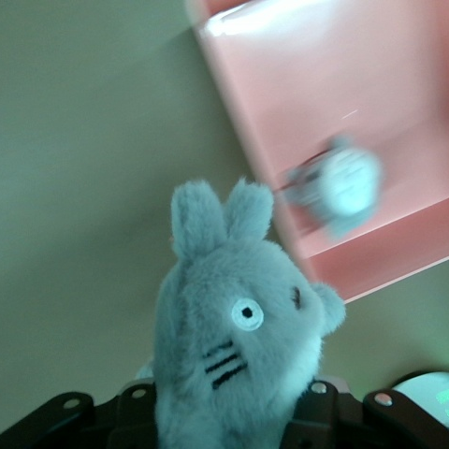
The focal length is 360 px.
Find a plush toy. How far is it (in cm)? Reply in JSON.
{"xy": [243, 322], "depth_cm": 10.6}
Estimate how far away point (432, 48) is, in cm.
38.9
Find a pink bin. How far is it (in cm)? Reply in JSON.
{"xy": [416, 79], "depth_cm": 40.2}
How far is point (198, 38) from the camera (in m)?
0.36
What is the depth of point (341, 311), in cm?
14.0
